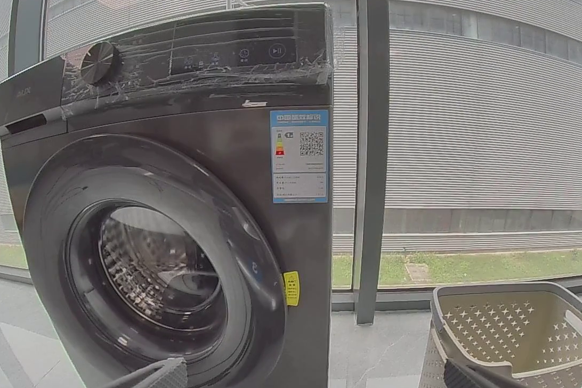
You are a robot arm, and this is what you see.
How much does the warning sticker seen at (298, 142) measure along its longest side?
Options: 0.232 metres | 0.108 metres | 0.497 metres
0.108 metres
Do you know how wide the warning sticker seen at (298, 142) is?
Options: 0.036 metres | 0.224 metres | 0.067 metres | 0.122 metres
0.067 metres
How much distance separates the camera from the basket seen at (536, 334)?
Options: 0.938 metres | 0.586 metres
0.586 metres
